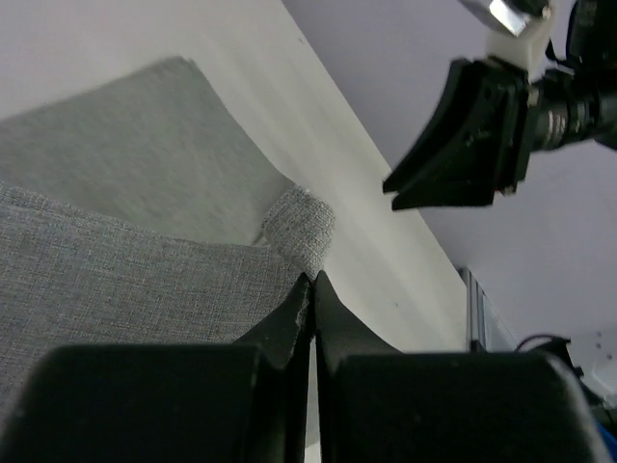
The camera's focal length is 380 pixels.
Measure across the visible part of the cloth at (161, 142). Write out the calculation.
Physical size ≈ 22.9 cm
Edges: (46, 106), (291, 183)
Size in pixels = √((291 - 46)² + (183 - 106)²) = 257 px
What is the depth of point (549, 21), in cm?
24.2
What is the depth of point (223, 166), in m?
0.338
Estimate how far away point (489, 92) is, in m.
0.261
